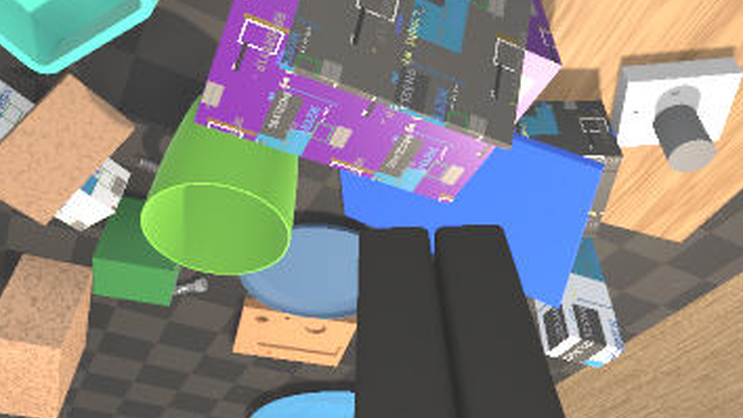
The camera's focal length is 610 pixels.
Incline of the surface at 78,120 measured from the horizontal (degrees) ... 41
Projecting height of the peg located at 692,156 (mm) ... 36
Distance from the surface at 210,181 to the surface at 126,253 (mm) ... 175
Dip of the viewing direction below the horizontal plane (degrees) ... 40
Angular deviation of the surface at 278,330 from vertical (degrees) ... 86
